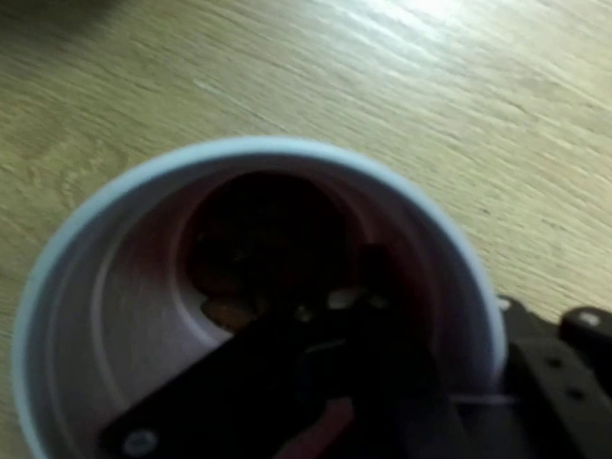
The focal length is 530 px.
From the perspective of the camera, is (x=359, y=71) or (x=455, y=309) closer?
(x=455, y=309)

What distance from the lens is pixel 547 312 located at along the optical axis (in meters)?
0.239

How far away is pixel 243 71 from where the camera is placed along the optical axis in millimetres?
211

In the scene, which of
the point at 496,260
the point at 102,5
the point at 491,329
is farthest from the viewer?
the point at 496,260

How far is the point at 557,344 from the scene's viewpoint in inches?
4.09

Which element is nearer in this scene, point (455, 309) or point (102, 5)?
point (455, 309)

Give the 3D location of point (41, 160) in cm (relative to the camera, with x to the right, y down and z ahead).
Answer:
(-10.8, -2.8, 21.3)

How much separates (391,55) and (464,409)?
157 mm

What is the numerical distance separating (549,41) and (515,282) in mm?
102

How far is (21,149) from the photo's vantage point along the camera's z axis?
212mm

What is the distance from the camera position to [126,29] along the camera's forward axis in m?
0.205

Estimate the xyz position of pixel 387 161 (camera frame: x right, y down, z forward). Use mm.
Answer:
(34, -29, 221)

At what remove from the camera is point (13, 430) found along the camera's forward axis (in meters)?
0.236

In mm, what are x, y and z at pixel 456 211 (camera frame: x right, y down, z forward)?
(65, -8, 228)

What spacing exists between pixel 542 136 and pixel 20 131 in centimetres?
21.5

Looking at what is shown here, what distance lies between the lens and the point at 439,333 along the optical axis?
13.0cm

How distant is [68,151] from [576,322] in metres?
0.191

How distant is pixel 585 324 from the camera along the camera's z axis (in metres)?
0.119

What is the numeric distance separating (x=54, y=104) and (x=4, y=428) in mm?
146

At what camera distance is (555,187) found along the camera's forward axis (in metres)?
0.228

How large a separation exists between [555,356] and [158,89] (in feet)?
0.568

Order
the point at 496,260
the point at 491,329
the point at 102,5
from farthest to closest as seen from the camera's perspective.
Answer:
the point at 496,260 > the point at 102,5 > the point at 491,329

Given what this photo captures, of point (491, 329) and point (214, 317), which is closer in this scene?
point (491, 329)
